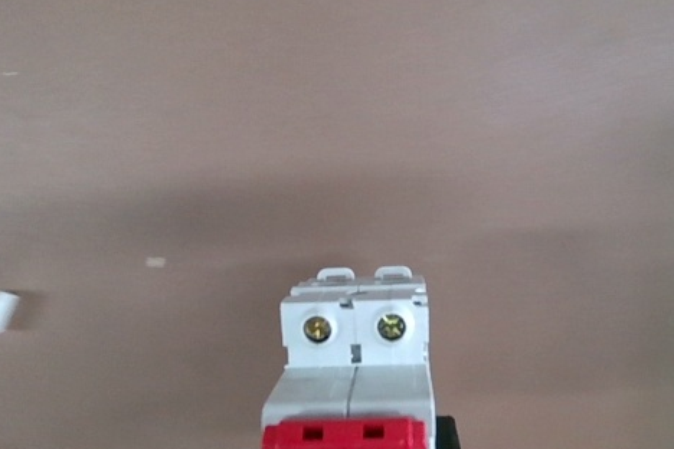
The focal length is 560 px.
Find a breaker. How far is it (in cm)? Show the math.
Location: (347, 420)
Opposite edges: (262, 428), (433, 425)
Size in the image = sqrt((433 - 262)**2 + (428 - 425)**2) = 171 px
True size ~ 3.6 cm
Depth = focal length * true size / size in the image = 560 * 3.6 / 171 = 11.8 cm
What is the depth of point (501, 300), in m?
0.26
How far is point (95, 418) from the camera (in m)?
0.27
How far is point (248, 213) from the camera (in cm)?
25.3
